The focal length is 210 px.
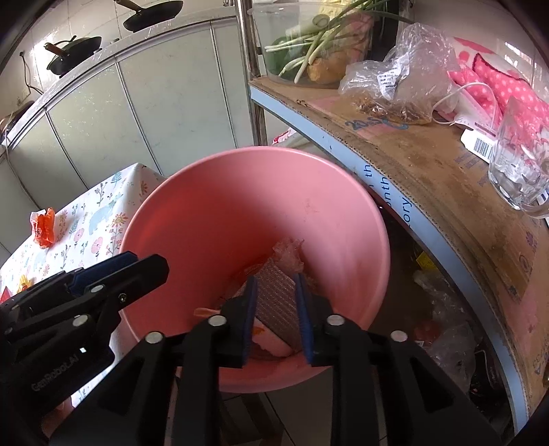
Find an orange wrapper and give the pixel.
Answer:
(45, 226)

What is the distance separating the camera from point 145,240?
0.585 feet

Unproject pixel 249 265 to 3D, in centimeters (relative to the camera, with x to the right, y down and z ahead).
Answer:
(-4.0, 6.1, 33.2)

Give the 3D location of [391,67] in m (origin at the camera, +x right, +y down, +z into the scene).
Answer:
(0.114, -0.156, 0.139)

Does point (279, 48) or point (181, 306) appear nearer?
point (181, 306)

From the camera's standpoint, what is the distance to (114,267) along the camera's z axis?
11.0cm

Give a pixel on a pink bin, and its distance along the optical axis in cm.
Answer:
(192, 192), 22.0 cm

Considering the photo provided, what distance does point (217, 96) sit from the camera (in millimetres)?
766

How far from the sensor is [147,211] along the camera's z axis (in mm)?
183

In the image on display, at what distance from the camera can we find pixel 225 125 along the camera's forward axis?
88.5cm

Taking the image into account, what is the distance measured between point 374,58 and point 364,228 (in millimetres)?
338

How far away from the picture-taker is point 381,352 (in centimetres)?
6.1

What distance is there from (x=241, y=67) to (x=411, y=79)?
82.2 centimetres

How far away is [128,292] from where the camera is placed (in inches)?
3.19

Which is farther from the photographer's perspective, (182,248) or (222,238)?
(222,238)

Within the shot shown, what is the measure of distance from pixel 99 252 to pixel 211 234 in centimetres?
14.2

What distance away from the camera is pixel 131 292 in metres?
0.08

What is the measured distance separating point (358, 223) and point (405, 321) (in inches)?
12.73

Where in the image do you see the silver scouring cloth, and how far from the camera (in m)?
(278, 298), 0.297 m

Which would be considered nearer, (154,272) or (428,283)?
(154,272)
